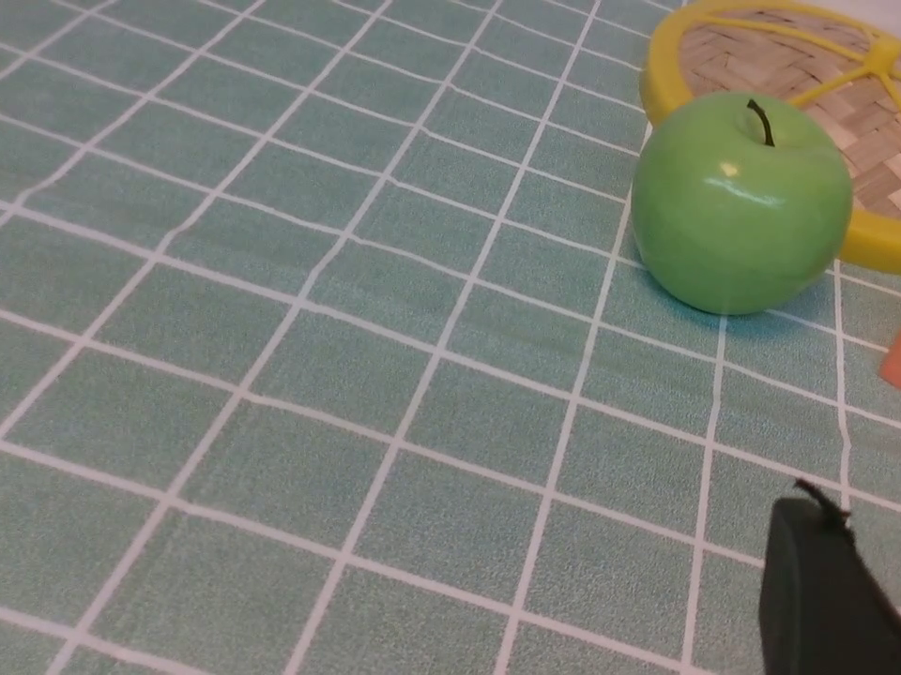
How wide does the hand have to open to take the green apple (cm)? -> 8
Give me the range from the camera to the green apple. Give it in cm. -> 28
